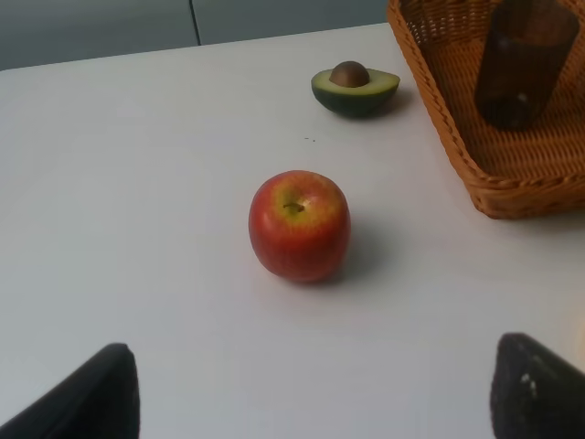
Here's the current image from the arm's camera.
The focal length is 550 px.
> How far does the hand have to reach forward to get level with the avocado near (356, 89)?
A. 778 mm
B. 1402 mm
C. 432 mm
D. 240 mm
C
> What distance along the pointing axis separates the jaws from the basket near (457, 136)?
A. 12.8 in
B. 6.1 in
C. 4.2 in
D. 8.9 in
A
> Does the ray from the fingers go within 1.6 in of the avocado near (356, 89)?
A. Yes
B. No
B
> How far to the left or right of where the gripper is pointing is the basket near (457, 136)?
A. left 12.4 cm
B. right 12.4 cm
B
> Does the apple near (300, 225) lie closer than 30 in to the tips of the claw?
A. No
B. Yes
B
